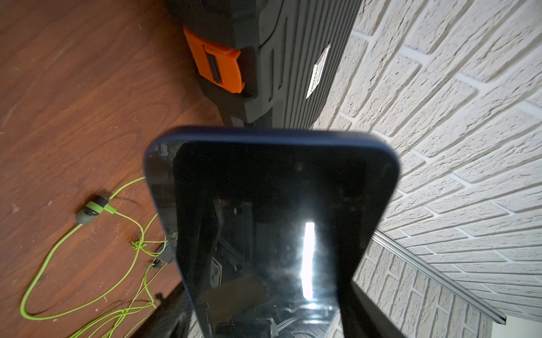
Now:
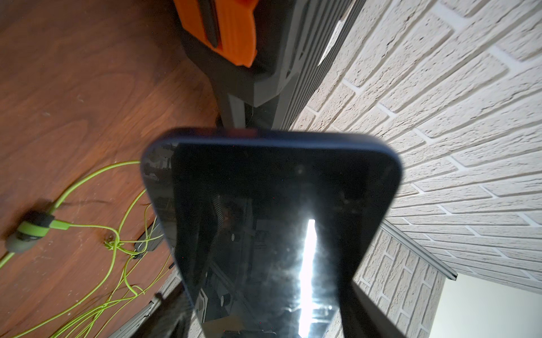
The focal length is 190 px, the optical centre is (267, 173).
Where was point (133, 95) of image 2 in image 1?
[166, 120]
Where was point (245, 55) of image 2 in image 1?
[236, 86]
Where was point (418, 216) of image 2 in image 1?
[440, 243]
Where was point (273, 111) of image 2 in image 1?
hidden
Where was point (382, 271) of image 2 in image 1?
[410, 310]
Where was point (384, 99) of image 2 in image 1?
[378, 125]
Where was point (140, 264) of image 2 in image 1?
[159, 275]
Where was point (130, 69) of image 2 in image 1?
[166, 102]
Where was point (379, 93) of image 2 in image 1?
[372, 121]
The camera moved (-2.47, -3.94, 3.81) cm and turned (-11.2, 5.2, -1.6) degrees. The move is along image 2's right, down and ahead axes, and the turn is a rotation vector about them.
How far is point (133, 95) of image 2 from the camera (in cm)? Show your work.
Same point in image 1: (166, 120)
Lens distortion: small
Without the rotation = (166, 120) rotated by (11.2, -5.2, 1.6) degrees = (135, 69)
Parallax in y = 69 - 95 = -26 px
Pixels from centre = 69 - 173 = -104 px
Depth = (focal length * move down - pixels from centre * move ahead) / parallax = (190 * (-3.94) - (-104) * 3.81) / (-26) = (-748.6 - (-396.24)) / (-26) = -352.36 / (-26) = 13.6 cm
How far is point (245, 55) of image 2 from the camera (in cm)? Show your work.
Same point in image 1: (236, 86)
Lens distortion: small, but non-square pixels can throw off triangulation
Estimated depth: about 9.3 cm
